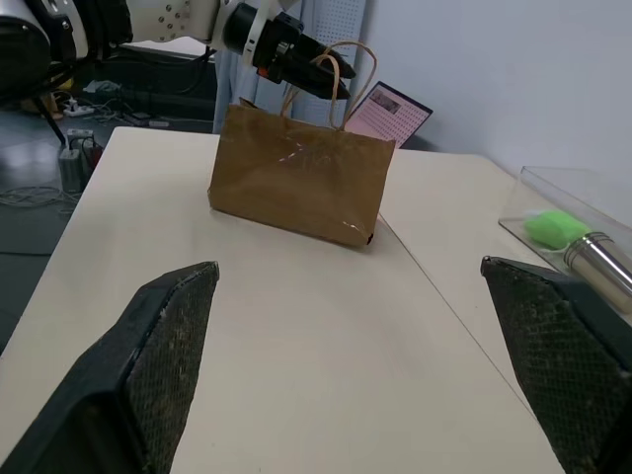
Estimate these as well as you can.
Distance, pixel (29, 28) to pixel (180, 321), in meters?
roughly 0.302 meters
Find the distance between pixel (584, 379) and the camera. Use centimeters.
roughly 6.4 centimeters
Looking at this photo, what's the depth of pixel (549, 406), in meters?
roughly 0.073 meters
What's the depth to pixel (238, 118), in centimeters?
roughly 43.4 centimeters
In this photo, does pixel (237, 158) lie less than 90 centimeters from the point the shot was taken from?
yes
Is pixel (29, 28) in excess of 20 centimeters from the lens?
yes
